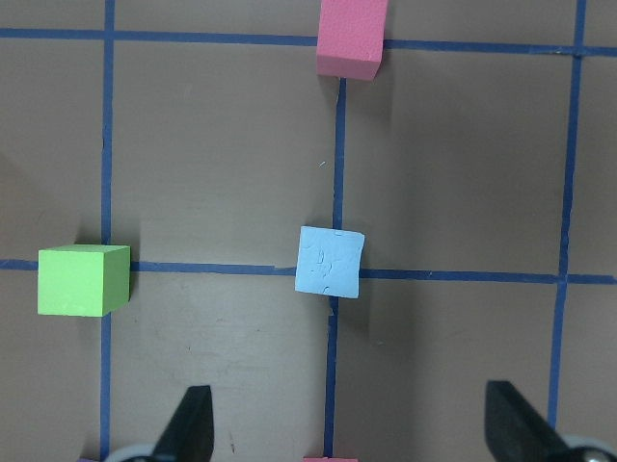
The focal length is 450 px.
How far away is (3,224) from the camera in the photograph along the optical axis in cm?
46.7

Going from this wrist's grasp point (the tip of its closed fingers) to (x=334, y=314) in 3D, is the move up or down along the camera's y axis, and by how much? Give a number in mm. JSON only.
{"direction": "down", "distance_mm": 29}

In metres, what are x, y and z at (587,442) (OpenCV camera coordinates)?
(0.300, 0.228, 0.482)

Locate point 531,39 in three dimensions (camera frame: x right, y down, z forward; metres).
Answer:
(0.227, -0.199, 0.459)

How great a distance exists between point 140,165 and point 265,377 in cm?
26.0

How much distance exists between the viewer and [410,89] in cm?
46.2

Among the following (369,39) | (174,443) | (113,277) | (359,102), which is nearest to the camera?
(174,443)

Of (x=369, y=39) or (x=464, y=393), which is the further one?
(x=464, y=393)

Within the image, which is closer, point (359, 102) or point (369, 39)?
point (369, 39)

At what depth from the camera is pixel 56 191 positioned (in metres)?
0.465

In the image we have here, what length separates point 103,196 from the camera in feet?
1.529

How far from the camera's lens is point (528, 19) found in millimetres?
458

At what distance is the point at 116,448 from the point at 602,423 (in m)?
0.525

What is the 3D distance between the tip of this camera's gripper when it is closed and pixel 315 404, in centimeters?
34.3

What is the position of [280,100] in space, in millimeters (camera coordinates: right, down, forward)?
(-32, -137, 462)

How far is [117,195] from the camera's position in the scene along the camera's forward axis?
0.466 m

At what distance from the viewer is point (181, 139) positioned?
0.463 metres

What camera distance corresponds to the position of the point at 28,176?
0.464 metres

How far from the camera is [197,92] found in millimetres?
461

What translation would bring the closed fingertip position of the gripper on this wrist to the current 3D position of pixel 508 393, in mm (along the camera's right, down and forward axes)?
(46, -9, -27)

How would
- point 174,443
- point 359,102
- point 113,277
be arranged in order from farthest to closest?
point 359,102
point 113,277
point 174,443

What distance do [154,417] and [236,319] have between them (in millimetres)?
139

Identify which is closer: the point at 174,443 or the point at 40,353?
the point at 174,443

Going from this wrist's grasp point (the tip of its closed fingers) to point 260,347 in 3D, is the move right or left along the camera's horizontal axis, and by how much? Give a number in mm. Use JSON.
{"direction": "left", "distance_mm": 66}

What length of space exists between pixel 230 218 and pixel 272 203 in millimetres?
46

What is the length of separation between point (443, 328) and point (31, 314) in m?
0.438

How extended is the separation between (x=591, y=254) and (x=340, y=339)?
11.00 inches
